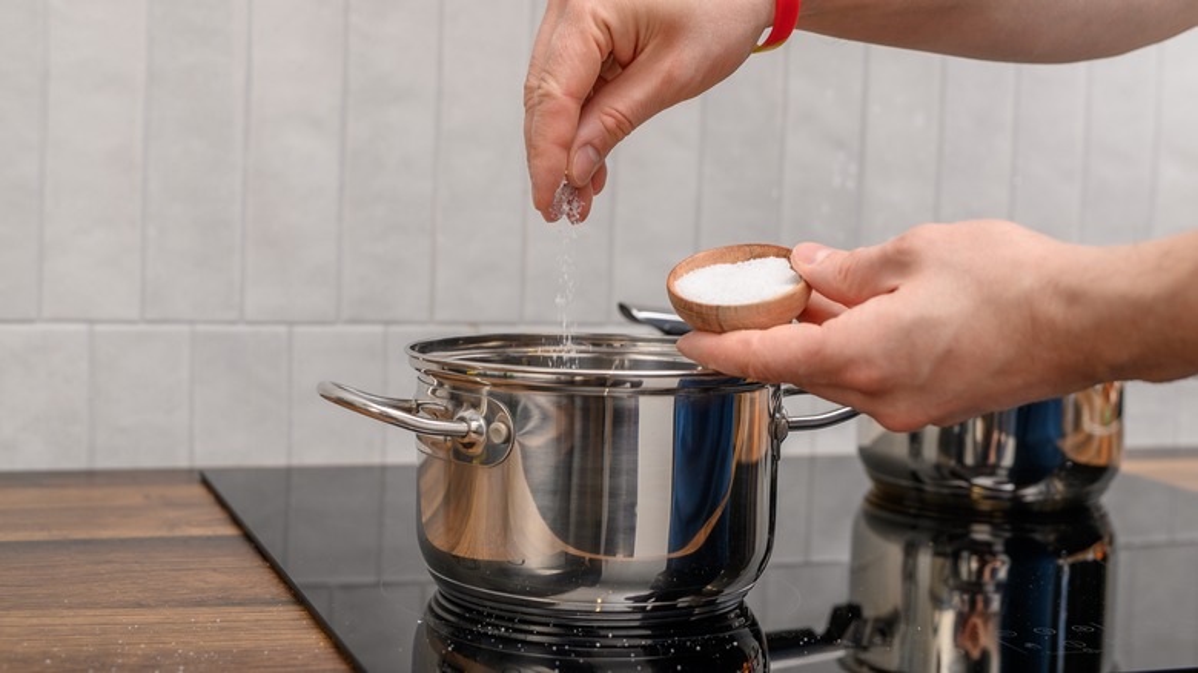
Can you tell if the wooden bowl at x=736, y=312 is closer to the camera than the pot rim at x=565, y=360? Yes.
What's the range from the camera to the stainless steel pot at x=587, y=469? 95.1 cm.
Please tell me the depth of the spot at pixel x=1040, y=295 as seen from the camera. 90.4 cm.
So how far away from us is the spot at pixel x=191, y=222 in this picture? 148.1 cm.
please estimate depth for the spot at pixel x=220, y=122 147.8 cm.
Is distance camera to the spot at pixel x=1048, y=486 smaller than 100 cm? No.
